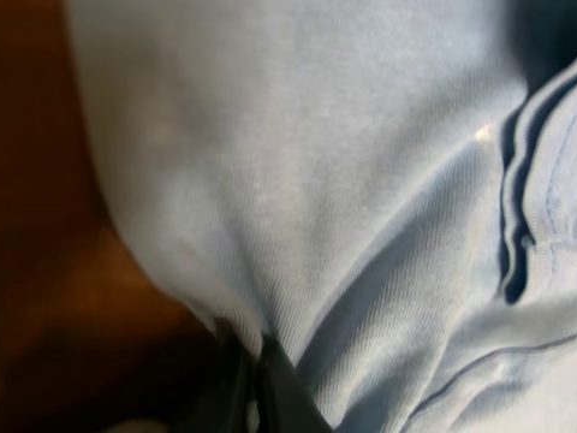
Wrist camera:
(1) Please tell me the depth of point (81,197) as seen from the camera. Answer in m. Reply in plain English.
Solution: Roughly 0.076m.
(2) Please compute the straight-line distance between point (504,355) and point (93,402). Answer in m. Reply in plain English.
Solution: Best guess: 0.123m.
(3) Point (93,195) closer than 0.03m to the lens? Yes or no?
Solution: no
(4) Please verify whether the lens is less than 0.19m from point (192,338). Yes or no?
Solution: yes
